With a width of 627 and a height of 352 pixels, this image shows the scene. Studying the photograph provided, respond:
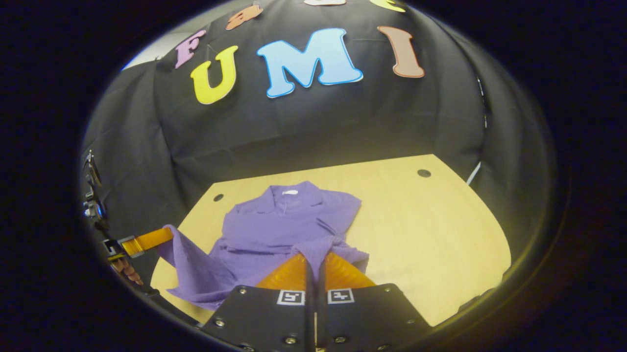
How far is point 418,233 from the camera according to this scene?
29.2 centimetres

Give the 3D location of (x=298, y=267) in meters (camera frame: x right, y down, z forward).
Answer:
(-0.013, 0.079, 0.106)

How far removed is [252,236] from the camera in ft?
1.108

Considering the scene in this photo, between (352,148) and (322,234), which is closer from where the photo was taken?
(322,234)

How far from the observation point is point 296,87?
469 mm

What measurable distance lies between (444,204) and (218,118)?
928 millimetres

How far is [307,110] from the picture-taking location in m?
0.519

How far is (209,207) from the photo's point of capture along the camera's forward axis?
55.9 cm

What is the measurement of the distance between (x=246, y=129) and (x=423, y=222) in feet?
2.377

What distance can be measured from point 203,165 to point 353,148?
0.785 meters

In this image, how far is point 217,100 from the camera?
0.512 m

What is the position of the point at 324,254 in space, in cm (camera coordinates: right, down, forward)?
(0.9, 7.7, 12.8)

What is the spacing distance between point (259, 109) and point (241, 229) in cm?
49.8

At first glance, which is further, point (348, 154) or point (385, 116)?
point (348, 154)

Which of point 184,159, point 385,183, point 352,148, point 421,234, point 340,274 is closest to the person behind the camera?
point 340,274

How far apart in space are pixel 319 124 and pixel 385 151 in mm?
294

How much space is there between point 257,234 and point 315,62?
62.8cm

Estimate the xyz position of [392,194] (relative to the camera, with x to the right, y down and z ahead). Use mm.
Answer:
(234, 50, 428)

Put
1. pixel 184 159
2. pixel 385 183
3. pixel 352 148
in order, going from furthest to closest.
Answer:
pixel 184 159 > pixel 352 148 > pixel 385 183

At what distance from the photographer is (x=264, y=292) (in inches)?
2.50

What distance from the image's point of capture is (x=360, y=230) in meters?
0.350

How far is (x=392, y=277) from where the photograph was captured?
0.729 feet

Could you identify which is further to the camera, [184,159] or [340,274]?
[184,159]
